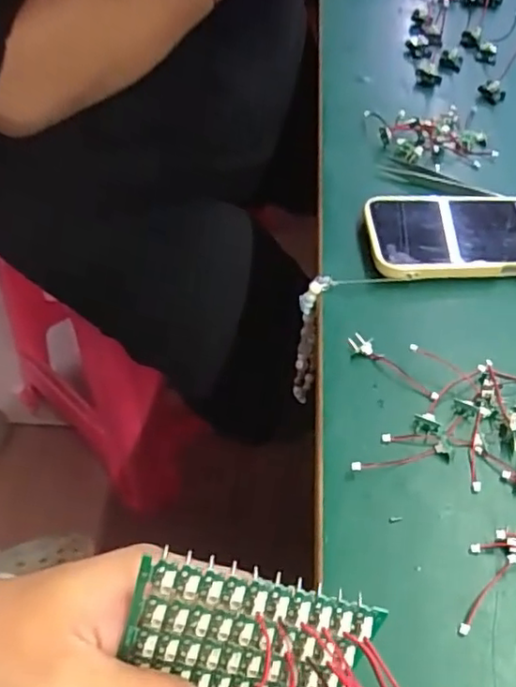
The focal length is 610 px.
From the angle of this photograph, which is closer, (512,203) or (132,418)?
(512,203)

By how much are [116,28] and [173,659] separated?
509mm

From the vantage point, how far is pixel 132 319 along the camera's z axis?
0.727 m

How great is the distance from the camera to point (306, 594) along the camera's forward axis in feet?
0.634

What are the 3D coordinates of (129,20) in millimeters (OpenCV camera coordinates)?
(-91, -247, 571)

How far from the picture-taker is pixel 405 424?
345 mm

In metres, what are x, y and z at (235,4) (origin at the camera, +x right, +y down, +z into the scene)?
(-0.010, -0.293, 0.625)

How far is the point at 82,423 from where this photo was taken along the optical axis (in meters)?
1.050

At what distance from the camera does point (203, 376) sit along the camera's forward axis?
0.747 meters

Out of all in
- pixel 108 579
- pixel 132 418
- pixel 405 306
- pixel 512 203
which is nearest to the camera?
pixel 108 579

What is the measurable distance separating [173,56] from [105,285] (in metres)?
0.227

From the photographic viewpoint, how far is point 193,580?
0.194m

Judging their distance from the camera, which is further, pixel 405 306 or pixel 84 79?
pixel 84 79

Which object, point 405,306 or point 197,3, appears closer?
point 405,306

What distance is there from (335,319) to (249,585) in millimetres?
258

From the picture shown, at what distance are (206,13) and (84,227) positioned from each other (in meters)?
0.220

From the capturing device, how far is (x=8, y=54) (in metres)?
0.521

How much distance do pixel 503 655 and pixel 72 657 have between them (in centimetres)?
18.9

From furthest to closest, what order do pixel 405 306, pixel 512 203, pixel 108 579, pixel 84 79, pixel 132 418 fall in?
pixel 132 418, pixel 84 79, pixel 512 203, pixel 405 306, pixel 108 579

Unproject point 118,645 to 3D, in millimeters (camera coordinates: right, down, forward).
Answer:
(-47, 106, 210)

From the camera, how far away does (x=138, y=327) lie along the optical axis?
73.3cm

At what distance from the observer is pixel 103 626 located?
0.212 meters

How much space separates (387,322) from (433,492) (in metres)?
0.142
